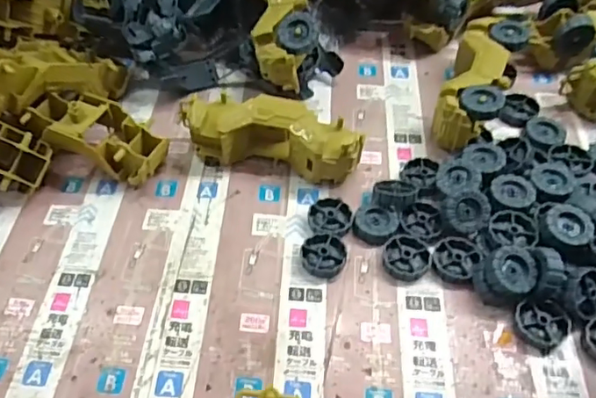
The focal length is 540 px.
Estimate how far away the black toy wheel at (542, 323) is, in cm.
42.1
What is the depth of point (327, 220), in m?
0.480
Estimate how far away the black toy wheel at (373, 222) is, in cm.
48.0
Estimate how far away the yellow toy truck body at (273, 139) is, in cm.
51.4
